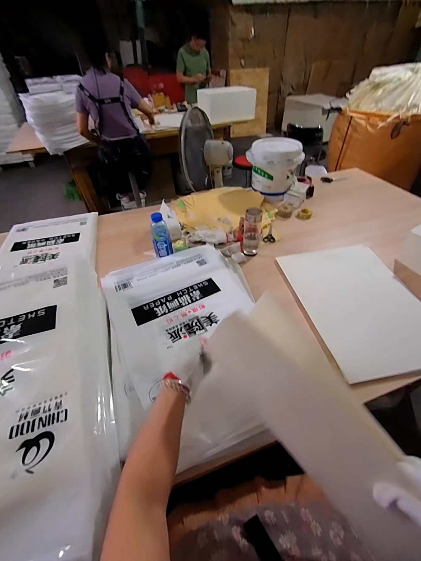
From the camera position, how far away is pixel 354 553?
0.424 m

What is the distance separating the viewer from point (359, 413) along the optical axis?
352 millimetres

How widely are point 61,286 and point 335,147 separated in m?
2.288

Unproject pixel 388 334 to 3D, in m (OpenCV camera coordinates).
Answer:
(0.567, 0.172, 0.784)

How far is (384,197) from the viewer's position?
51.66 inches

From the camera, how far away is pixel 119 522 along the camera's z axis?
0.283 m

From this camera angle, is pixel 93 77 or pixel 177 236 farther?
pixel 93 77

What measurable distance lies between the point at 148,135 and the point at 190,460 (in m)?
2.543

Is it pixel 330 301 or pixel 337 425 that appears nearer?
pixel 337 425

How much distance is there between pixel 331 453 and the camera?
0.378m

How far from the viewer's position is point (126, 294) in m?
0.788

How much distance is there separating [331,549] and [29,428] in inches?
21.49

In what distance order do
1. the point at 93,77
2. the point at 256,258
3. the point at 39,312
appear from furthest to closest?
1. the point at 93,77
2. the point at 256,258
3. the point at 39,312

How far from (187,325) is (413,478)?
20.54 inches

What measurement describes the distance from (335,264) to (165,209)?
2.368 ft

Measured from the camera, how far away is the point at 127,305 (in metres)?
0.761

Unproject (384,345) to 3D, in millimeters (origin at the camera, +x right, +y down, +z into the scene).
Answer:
(555, 207, 786)

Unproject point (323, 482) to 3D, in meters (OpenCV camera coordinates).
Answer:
(0.177, 0.315, 0.385)

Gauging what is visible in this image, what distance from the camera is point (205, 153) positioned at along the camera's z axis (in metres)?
1.331

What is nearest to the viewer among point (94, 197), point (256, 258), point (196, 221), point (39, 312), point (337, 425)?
point (337, 425)

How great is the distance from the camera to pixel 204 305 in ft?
2.478

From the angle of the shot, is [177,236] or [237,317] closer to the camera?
[237,317]

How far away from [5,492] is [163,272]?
0.624 metres
